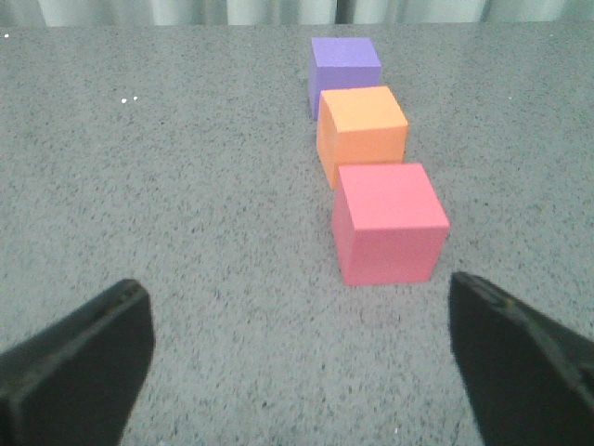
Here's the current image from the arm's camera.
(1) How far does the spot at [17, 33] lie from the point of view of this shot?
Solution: About 57.2 cm.
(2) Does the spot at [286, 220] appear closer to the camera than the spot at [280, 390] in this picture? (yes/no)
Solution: no
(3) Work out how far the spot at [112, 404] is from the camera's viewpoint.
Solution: Maybe 8.4 cm.
